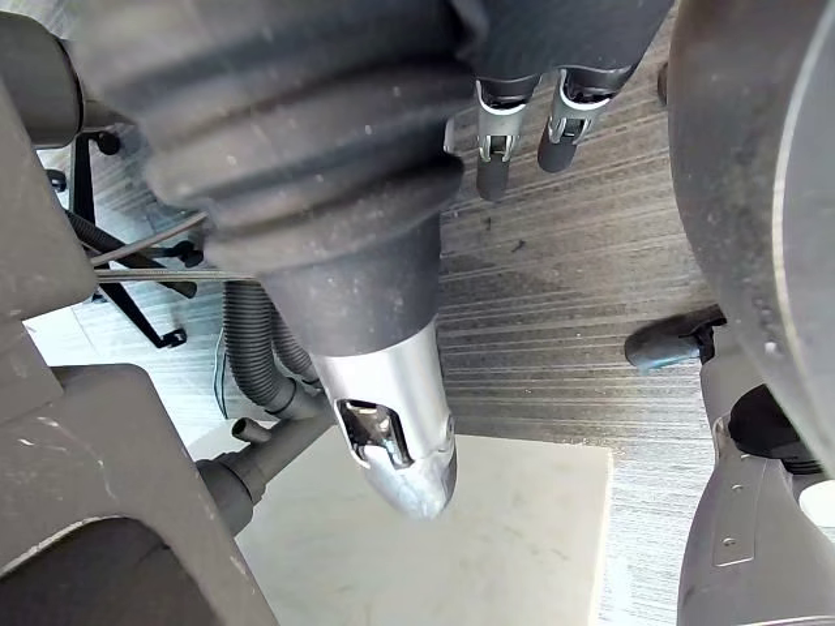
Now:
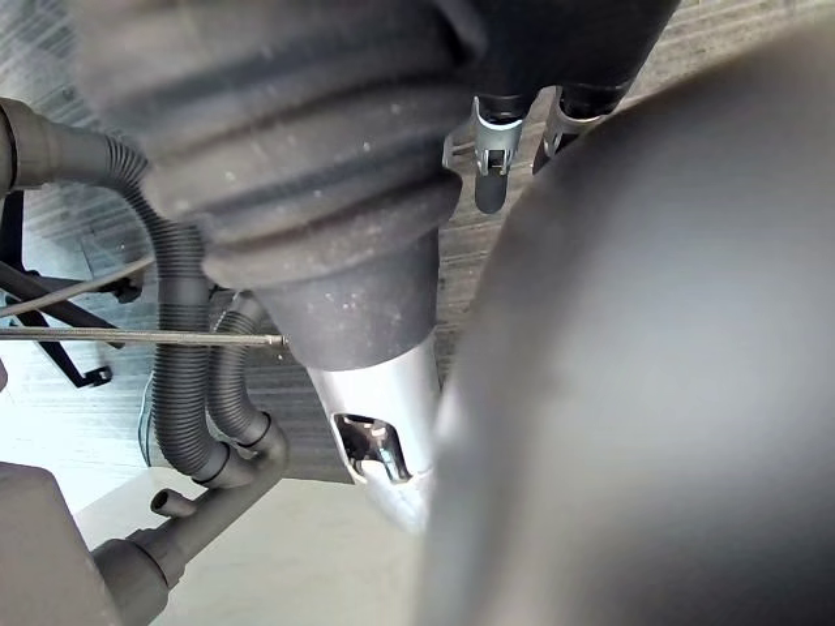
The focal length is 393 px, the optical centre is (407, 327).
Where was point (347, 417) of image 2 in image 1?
on the gripper
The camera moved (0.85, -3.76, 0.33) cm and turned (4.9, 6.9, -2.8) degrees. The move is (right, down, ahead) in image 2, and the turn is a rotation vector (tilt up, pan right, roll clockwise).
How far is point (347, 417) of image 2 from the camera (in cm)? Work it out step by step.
In image 1: it moves with the camera, so can't triangulate
Estimated depth ≈ 5.4 cm
